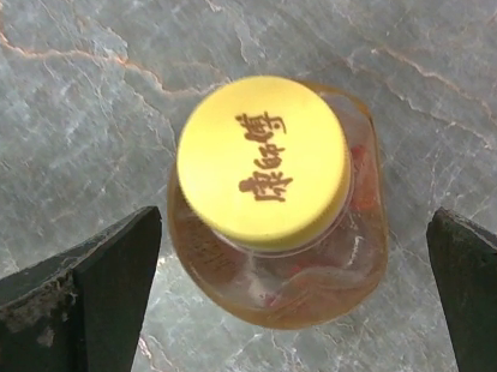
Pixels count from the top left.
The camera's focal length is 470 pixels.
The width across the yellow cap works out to 0.030 metres.
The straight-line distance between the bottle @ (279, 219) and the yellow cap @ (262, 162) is 0.010 metres.
